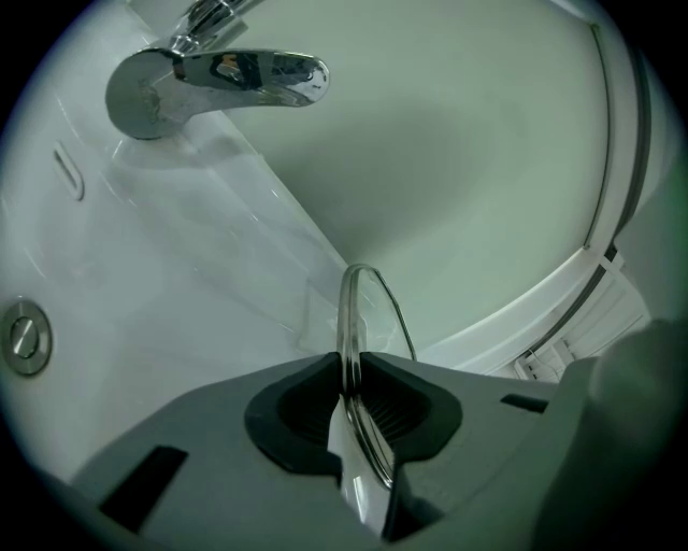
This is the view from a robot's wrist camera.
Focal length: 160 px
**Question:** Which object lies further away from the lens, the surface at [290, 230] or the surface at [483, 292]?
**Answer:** The surface at [483, 292]

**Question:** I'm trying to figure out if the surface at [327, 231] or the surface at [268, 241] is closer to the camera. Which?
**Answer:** The surface at [268, 241]

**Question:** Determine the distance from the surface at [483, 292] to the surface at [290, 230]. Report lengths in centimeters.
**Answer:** Around 84.8cm

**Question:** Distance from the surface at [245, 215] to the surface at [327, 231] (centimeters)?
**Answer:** Around 20.8cm

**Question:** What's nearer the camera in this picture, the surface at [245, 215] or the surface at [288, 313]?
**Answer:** The surface at [245, 215]

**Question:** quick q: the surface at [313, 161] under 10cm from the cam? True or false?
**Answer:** False

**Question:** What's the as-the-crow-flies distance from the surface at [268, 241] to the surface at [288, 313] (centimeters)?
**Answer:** Around 8.2cm

